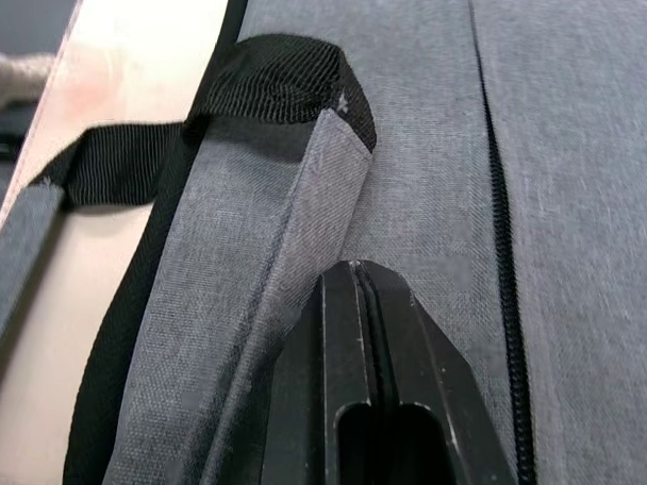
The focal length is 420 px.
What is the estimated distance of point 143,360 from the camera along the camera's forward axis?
0.089 m

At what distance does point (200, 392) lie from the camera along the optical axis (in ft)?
0.275

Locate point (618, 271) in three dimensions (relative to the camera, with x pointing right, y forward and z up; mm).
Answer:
(68, 96, -7)

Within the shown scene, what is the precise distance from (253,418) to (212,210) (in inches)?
2.06

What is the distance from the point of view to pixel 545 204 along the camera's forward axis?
10.2 centimetres

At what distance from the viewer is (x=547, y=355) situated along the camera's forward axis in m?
0.087

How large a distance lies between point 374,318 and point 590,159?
8.0 centimetres

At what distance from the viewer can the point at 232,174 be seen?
0.111 meters

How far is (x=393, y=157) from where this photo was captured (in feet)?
0.367

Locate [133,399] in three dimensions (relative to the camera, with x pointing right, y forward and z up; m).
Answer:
(-0.040, 0.086, -0.033)

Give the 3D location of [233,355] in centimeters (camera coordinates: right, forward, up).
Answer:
(-1.9, 8.6, -2.4)

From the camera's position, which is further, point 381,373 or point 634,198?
point 634,198

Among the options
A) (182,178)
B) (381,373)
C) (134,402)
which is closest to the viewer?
(381,373)

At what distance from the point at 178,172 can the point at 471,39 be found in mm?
97

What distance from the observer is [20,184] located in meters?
0.135

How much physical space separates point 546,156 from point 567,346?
4.9 cm

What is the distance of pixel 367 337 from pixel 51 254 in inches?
4.10

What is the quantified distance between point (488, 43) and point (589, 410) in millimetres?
103

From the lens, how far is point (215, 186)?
0.359 feet

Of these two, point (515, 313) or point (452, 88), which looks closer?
point (515, 313)

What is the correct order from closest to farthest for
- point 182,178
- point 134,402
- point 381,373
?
point 381,373
point 134,402
point 182,178

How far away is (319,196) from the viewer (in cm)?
9.2
